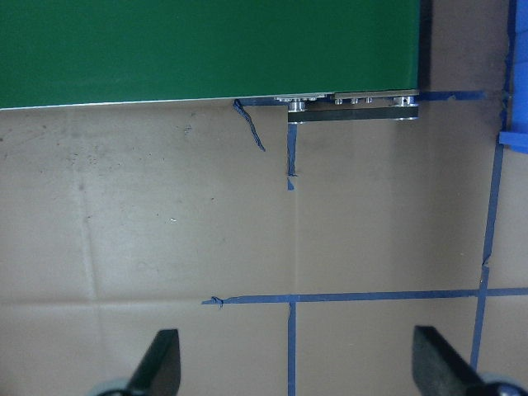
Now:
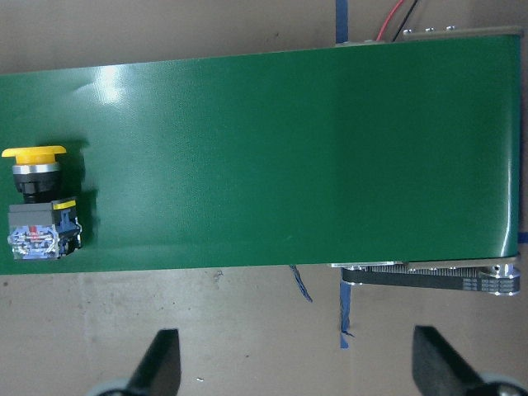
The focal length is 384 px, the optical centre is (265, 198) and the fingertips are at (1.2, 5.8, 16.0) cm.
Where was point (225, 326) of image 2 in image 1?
[193, 173]
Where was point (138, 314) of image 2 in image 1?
[119, 164]
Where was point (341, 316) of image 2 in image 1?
[288, 163]
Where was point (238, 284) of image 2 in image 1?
[204, 136]
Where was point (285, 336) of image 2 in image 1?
[242, 180]
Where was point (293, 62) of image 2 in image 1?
out of view
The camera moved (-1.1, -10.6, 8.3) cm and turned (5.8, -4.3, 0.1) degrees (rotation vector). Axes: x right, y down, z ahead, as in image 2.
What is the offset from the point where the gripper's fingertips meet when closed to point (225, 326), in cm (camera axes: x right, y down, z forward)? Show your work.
In image 1: (193, 173)
Lens distortion: small
Without the rotation = (193, 173) rotated by (-5.8, 4.3, -0.1) degrees = (223, 212)
Disparity in y = 212 − 326 = -114 px
Pixels from centre = 212 − 198 = 14 px
Depth = (focal length × move down − pixels from centre × move ahead) ÷ disparity = (384 × (-10.6) − 14 × 8.3) ÷ (-114) = (-4070.4 − 116.2) ÷ (-114) = -4186.6 ÷ (-114) = 36.7 cm
Right of the camera = (x − centre x) × depth ÷ focal length = (225 − 265) × 36.7 ÷ 384 = -3.8 cm
Down from the camera = (y − centre y) × depth ÷ focal length = (326 − 198) × 36.7 ÷ 384 = 12.2 cm
From the fingertips = (right, down, depth) − fingertips = (-3.8, 12.2, 36.7) − (1.2, 5.8, 16.0) = (-5.0, 6.4, 20.7) cm
If I closed now, would that point be between the fingertips? no
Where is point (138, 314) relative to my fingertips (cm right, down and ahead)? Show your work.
In image 1: (119, 164)
Lens distortion: small
Without the rotation = (119, 164) rotated by (-5.8, 4.3, -0.1) degrees = (152, 204)
Disparity in y = 204 − 314 = -110 px
Pixels from centre = 204 − 198 = 6 px
Depth = (focal length × move down − pixels from centre × move ahead) ÷ disparity = (384 × (-10.6) − 6 × 8.3) ÷ (-110) = (-4070.4 − 49.8) ÷ (-110) = -4120.2 ÷ (-110) = 37.5 cm
Right of the camera = (x − centre x) × depth ÷ focal length = (138 − 265) × 37.5 ÷ 384 = -12.4 cm
Down from the camera = (y − centre y) × depth ÷ focal length = (314 − 198) × 37.5 ÷ 384 = 11.3 cm
From the fingertips = (right, down, depth) − fingertips = (-12.4, 11.3, 37.5) − (1.2, 5.8, 16.0) = (-13.6, 5.5, 21.5) cm
If I closed now, would that point be between the fingertips? no
